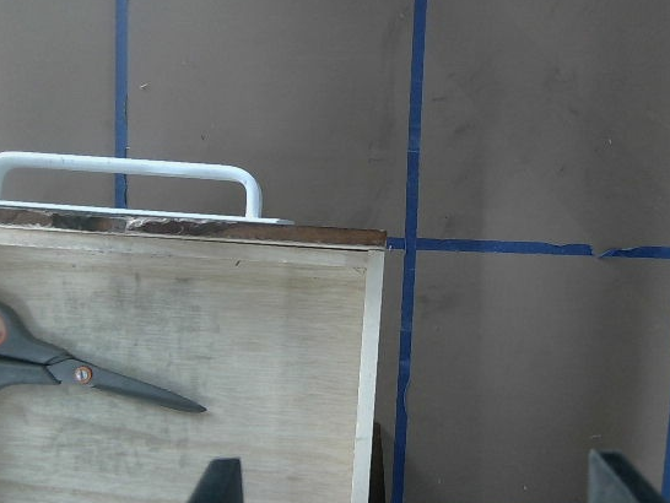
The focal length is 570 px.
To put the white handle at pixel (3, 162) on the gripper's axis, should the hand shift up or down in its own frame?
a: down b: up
b
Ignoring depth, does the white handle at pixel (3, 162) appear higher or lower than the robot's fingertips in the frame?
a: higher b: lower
a
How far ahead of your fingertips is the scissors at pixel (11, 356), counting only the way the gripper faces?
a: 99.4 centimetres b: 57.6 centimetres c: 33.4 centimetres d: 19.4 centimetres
d
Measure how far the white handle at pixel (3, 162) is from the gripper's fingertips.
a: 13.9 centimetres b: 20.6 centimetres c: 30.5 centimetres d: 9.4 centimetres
c
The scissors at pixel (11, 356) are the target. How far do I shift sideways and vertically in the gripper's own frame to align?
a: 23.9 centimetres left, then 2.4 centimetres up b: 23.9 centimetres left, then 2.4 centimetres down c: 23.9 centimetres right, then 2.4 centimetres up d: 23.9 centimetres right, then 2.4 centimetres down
b
